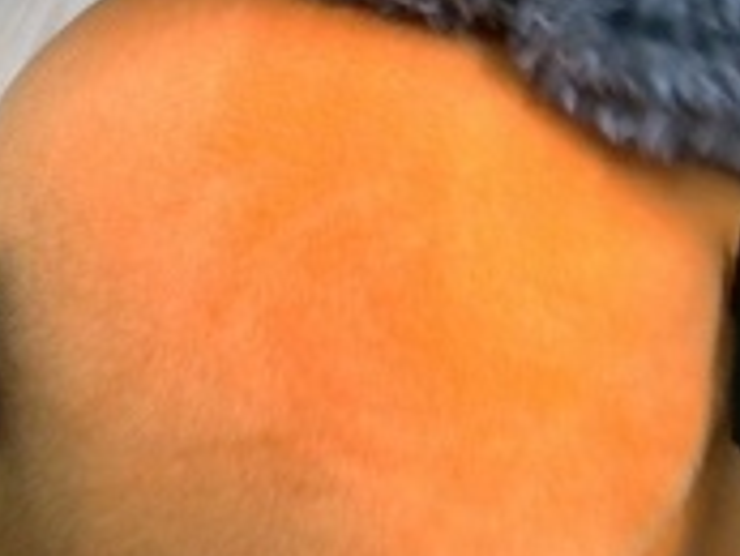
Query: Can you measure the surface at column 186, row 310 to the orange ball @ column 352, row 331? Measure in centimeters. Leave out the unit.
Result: 1.5
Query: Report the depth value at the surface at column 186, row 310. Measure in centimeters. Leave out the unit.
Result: 8.4
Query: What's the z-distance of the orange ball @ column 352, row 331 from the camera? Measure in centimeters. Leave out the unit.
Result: 8.3
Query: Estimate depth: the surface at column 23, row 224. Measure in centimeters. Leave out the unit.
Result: 9.0
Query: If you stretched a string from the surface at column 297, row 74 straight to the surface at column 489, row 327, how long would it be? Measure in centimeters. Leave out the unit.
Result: 3.0
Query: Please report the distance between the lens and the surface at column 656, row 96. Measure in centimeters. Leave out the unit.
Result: 8.8
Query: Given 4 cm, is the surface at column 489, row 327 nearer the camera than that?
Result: No
